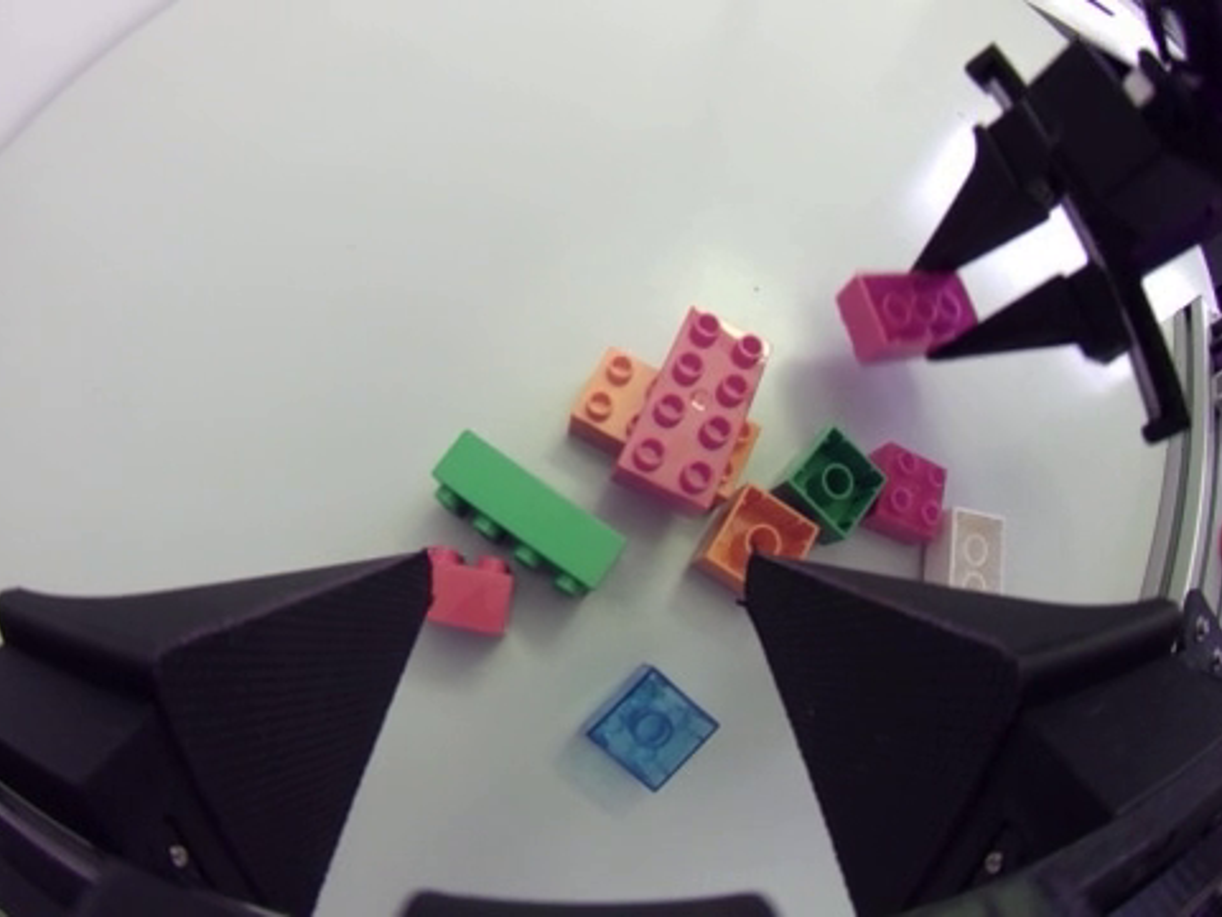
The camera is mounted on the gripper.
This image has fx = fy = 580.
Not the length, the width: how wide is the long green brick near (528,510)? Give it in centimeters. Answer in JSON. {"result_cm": 2.1}
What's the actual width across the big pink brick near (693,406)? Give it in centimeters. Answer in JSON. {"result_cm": 3.2}
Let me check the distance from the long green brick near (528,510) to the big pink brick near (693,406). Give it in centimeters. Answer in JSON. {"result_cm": 6.1}
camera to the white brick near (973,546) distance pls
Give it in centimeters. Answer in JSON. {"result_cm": 19.1}
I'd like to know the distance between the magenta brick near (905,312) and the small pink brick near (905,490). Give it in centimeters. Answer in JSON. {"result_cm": 6.9}
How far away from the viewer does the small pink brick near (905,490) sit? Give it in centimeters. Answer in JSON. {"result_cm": 19.5}
